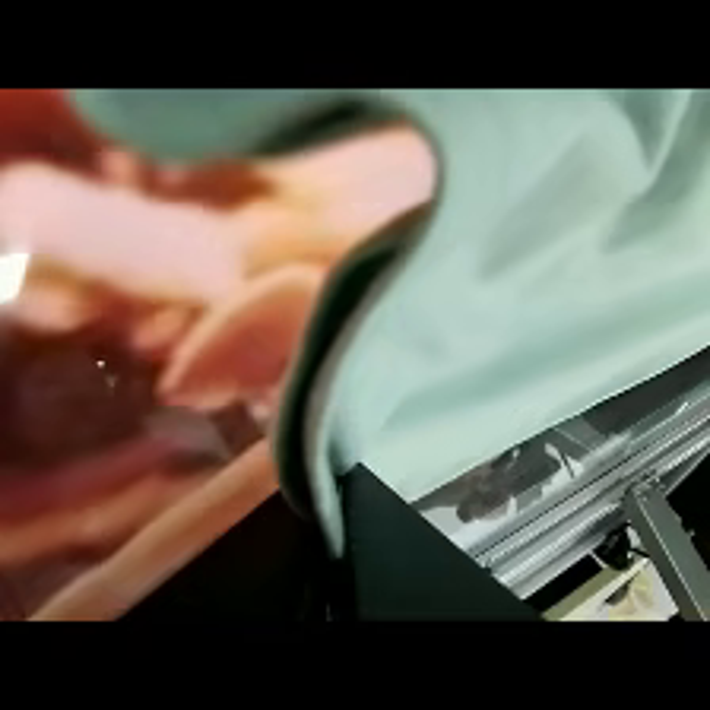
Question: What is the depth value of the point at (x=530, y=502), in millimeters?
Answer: I'd estimate 432 millimeters.

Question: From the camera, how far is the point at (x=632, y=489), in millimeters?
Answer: Around 537 millimeters.

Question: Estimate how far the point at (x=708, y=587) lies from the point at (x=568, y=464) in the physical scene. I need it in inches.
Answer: Just about 6.7 inches.

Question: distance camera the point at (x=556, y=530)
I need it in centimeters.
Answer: 51.1 centimeters, roughly.

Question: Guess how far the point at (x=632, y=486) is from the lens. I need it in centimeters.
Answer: I'd say 53.9 centimeters.

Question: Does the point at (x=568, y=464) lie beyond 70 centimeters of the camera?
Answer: Nope.

